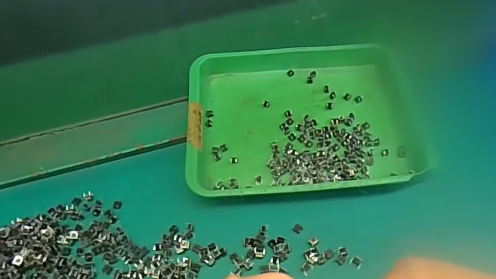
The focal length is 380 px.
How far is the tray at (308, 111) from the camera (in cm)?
37.1
